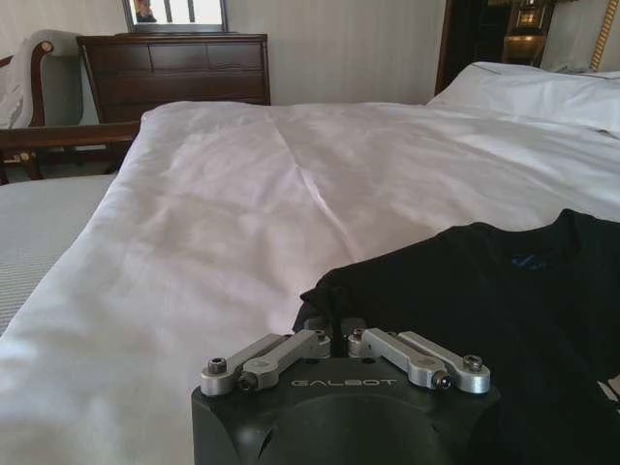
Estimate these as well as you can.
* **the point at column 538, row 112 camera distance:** 103.9cm
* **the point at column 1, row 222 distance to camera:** 87.0cm
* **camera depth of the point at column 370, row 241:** 37.4cm
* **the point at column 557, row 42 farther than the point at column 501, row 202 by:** 169.4cm
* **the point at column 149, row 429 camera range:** 20.9cm
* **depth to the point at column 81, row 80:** 261.2cm
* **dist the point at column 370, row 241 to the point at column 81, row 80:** 298.3cm
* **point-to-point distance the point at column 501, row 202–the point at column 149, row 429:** 45.5cm
